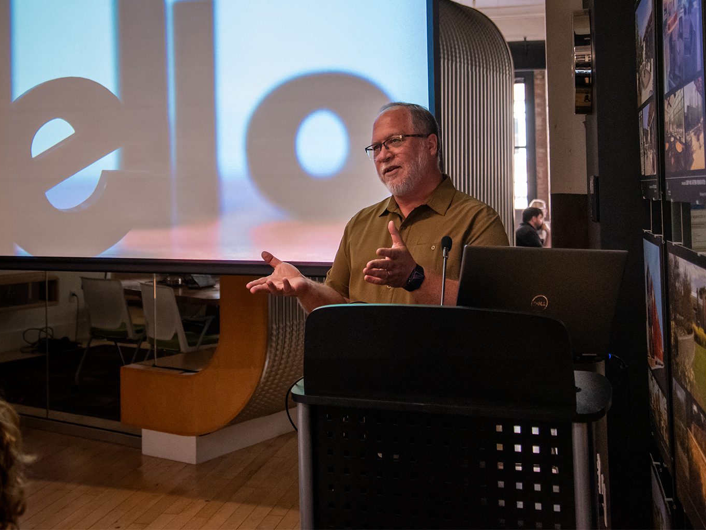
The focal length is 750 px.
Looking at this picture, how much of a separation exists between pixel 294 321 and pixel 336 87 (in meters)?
1.47

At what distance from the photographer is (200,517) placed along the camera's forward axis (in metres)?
3.12

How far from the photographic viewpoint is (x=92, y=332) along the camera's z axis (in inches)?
177

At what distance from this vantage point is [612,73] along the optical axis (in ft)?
7.81

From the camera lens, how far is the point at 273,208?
3014 millimetres

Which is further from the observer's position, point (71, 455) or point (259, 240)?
point (71, 455)

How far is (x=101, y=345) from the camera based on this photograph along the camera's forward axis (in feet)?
14.8

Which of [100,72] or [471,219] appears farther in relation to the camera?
[100,72]

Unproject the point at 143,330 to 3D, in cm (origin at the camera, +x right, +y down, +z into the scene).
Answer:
(-122, 38, 427)

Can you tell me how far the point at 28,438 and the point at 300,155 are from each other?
262cm

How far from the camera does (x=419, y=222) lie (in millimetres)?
2312

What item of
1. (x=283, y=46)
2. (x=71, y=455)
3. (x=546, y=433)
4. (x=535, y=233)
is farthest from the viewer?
(x=535, y=233)

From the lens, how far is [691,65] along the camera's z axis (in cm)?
145

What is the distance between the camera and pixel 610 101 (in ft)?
7.74

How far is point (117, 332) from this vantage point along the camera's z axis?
173 inches

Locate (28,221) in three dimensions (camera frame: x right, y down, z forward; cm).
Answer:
(-147, -20, 329)

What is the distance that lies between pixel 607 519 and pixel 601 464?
20cm

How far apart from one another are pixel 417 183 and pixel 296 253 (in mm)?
807

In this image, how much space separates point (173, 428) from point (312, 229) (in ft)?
5.12

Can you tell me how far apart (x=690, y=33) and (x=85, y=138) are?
252cm

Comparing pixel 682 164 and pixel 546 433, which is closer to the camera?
pixel 546 433

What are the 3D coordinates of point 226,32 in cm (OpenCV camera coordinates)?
(-52, -95, 302)

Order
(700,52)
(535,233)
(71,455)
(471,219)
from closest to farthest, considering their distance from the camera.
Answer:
(700,52) < (471,219) < (71,455) < (535,233)
